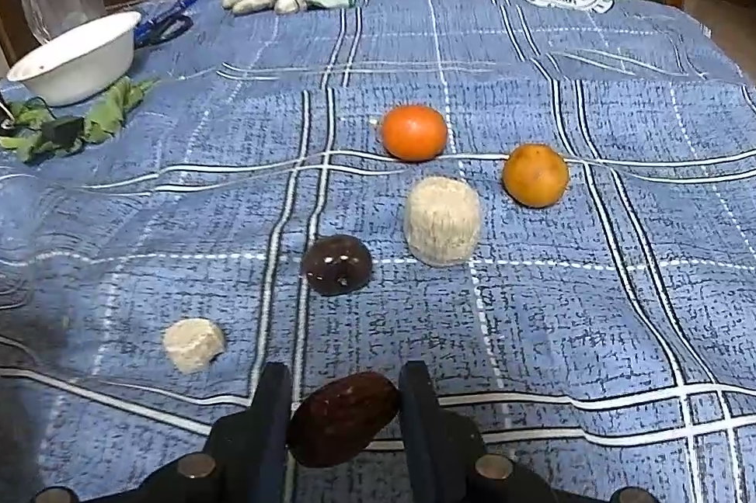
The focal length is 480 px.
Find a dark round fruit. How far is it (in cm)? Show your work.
Position in the image: (336, 265)
Edges: (304, 275), (370, 253)
Apparent size = √((370 - 304)² + (275 - 253)²) = 70 px
Actual size ≈ 2.8 cm
Distance from the camera = focal length · actual size / apparent size = 480 · 2.8 / 70 = 19.2 cm
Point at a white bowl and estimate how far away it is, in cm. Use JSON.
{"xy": [81, 62], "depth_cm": 35.7}
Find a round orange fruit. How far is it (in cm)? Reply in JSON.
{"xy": [534, 174], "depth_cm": 20.4}
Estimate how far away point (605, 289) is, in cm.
17.7
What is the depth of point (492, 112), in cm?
27.4
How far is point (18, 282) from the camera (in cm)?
22.6
